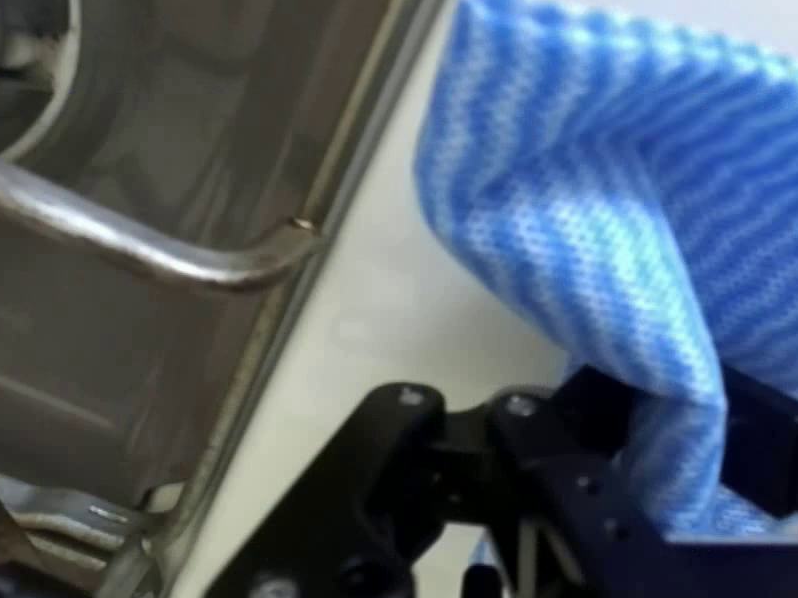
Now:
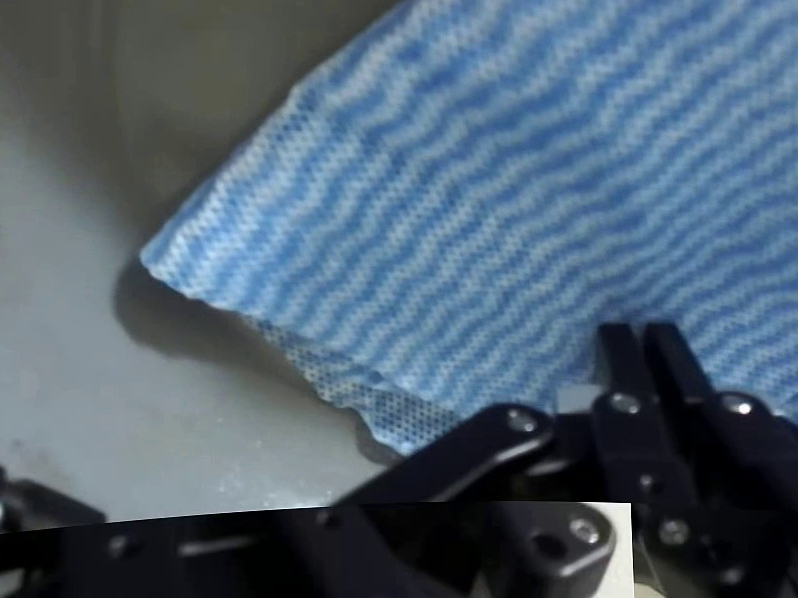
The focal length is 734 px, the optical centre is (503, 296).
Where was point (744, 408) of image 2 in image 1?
on the gripper
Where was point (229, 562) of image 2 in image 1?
on the gripper
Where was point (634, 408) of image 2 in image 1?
on the gripper
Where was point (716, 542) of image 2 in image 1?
on the gripper
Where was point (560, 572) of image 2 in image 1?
on the gripper
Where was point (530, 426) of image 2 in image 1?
on the gripper
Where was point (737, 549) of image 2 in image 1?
on the gripper
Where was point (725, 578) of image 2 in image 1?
on the gripper
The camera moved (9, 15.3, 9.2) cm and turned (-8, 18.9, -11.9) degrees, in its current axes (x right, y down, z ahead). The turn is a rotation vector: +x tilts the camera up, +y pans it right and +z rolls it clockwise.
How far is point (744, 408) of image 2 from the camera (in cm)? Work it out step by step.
In image 1: it moves with the camera, so can't triangulate
Estimated depth: about 12.7 cm
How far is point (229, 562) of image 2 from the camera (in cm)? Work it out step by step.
In image 1: it moves with the camera, so can't triangulate
Estimated depth: about 8.8 cm
